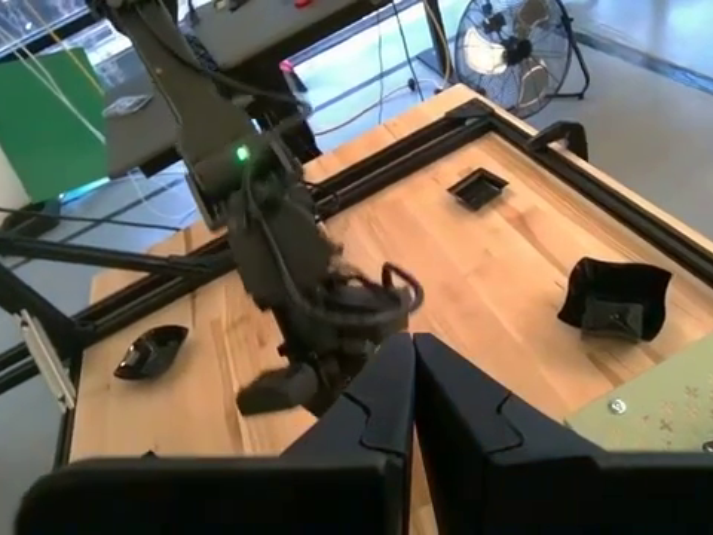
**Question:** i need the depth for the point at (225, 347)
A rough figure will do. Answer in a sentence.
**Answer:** The distance from the camera to the point at (225, 347) is 64 centimeters.

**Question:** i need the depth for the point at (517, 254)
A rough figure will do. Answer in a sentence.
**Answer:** The distance from the camera to the point at (517, 254) is 57 centimeters.

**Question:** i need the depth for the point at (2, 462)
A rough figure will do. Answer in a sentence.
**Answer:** The distance from the camera to the point at (2, 462) is 187 centimeters.

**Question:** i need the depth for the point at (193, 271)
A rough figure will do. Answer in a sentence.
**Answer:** The distance from the camera to the point at (193, 271) is 73 centimeters.

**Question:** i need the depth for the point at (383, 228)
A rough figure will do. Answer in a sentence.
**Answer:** The distance from the camera to the point at (383, 228) is 69 centimeters.

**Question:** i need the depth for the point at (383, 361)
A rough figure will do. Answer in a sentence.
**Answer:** The distance from the camera to the point at (383, 361) is 9 centimeters.

